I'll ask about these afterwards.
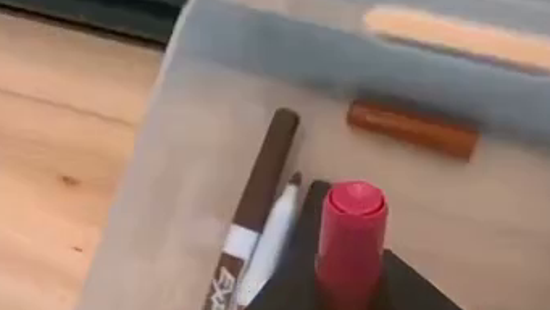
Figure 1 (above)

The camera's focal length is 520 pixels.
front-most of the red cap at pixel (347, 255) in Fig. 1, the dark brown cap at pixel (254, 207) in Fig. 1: the red cap
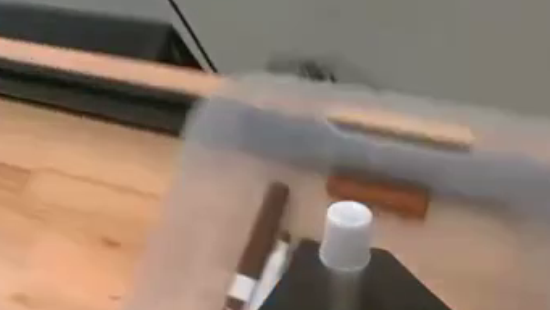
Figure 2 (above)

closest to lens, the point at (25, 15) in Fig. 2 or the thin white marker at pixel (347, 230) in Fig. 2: the thin white marker at pixel (347, 230) in Fig. 2
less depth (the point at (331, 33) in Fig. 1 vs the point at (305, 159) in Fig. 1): the point at (331, 33) in Fig. 1
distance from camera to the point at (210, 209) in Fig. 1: 20.6 cm
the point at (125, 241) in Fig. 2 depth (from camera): 27.2 cm
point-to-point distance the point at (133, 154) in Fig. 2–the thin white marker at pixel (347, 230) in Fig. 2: 22.0 cm
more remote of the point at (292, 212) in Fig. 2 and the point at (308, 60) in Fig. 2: the point at (308, 60) in Fig. 2
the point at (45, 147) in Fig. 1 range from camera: 22.8 cm
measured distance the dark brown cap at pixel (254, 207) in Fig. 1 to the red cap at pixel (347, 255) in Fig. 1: 10.9 cm
